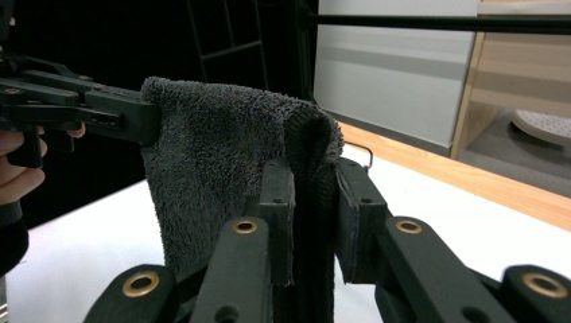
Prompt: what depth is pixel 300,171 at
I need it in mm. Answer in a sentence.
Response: In camera coordinates, pixel 300,171 has a depth of 100 millimetres.

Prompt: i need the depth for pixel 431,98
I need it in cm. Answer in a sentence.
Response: In camera coordinates, pixel 431,98 has a depth of 137.0 centimetres.

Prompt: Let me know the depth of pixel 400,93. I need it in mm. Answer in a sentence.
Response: Relative to the camera, pixel 400,93 sits at a depth of 1475 millimetres.

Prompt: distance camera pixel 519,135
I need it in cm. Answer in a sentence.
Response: The distance between the lens and pixel 519,135 is 154.9 centimetres.

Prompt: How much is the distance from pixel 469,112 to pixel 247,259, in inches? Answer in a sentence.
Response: Taking depth into account, pixel 469,112 and pixel 247,259 are 61.5 inches apart.

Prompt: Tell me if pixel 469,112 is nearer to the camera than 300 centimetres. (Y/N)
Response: Y.

